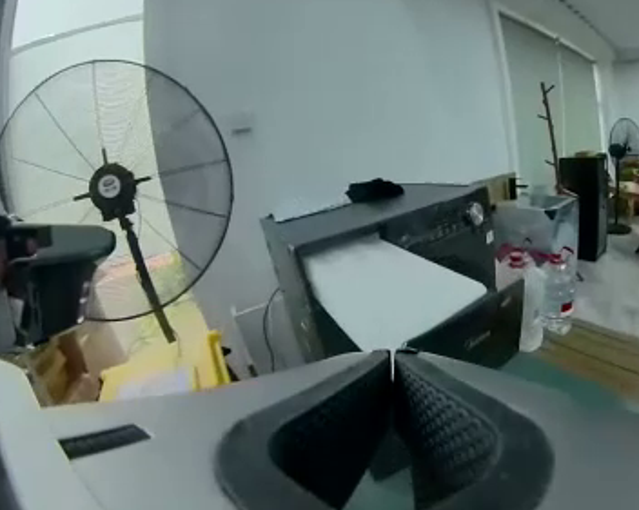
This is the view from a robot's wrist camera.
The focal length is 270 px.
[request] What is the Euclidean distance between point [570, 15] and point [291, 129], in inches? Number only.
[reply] 148.7
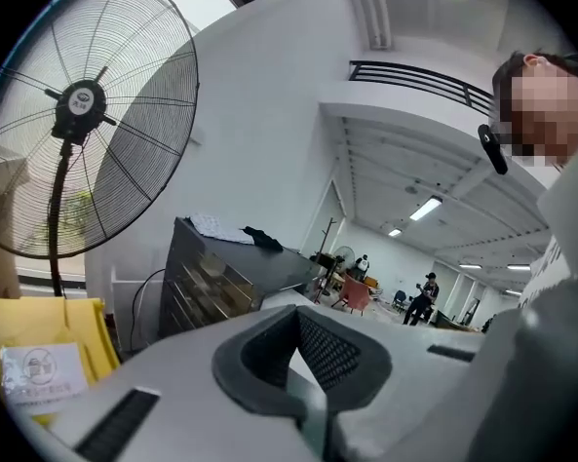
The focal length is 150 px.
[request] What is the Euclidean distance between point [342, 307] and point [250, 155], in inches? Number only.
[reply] 137.5
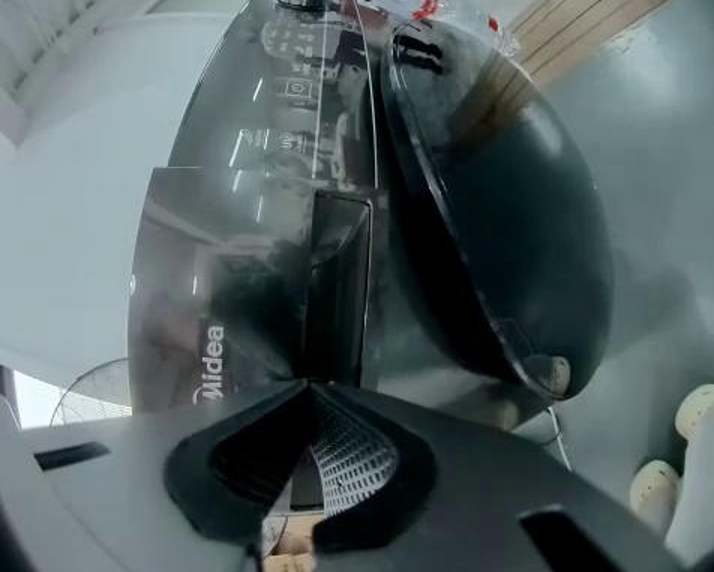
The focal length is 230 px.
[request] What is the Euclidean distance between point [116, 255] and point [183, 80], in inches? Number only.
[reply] 38.8
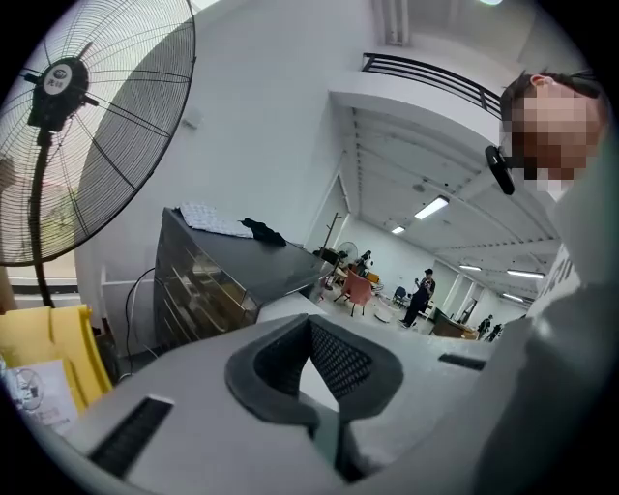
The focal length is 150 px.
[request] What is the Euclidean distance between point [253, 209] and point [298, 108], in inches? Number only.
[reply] 36.0
